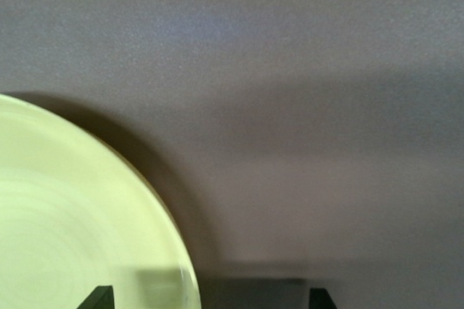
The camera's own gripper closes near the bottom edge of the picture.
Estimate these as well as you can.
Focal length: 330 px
[INFO] end effector line-up move for the yellow plate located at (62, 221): Left: 3 inches / up: 2 inches
[INFO] depth of the yellow plate: 6 inches
